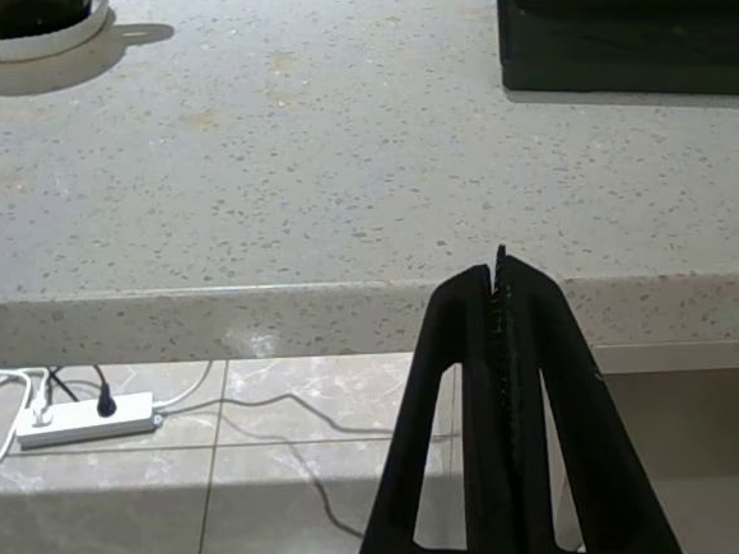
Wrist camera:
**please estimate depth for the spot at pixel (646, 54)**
44.8cm

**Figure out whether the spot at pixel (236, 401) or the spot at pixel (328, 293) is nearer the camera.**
the spot at pixel (328, 293)

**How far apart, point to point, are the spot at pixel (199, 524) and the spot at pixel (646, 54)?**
101.4cm

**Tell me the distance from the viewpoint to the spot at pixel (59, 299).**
31.9cm

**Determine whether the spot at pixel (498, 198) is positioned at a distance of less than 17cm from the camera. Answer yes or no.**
no

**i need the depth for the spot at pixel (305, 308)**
32.2cm

